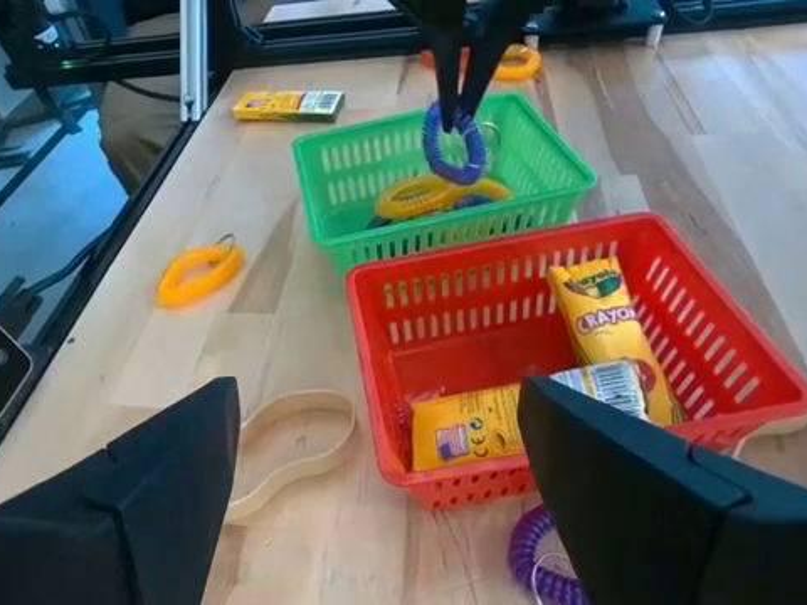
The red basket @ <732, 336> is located 7 inches from the end effector's fingertips.
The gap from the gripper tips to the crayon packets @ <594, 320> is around 7 inches.
